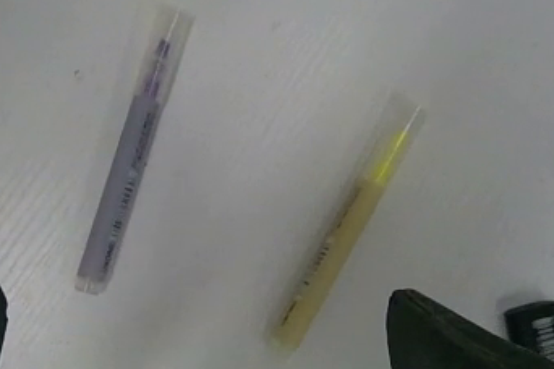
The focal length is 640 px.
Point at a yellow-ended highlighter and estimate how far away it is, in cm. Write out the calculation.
Pixel: (400, 122)
Edges: (285, 346), (410, 103)
Size in the image = √((410 - 285)² + (346 - 103)²) = 273 px
Actual size ≈ 11.7 cm
Distance from the camera = focal length × actual size / size in the image = 640 × 11.7 / 273 = 27.4 cm
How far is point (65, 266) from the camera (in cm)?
25.5
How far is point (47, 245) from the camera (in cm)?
25.4
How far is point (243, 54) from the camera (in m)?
0.264
